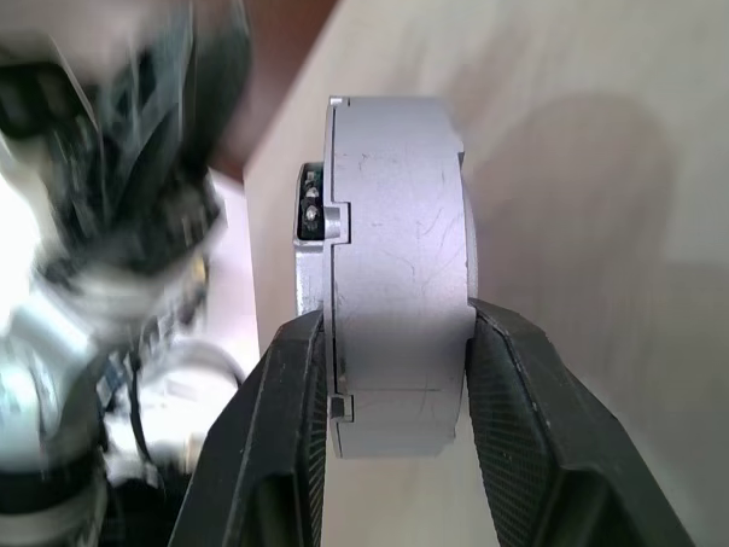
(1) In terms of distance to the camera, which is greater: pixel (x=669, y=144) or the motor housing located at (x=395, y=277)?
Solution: Pixel (x=669, y=144) is further.
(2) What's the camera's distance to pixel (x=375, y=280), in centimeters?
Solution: Estimated at 9 centimeters.
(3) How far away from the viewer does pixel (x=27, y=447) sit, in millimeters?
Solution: I'd say 232 millimeters.
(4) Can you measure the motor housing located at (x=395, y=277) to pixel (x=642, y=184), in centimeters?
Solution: Roughly 7 centimeters in a straight line.
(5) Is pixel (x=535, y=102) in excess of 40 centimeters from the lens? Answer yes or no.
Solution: No.
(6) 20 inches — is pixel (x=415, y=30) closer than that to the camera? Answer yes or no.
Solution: Yes.
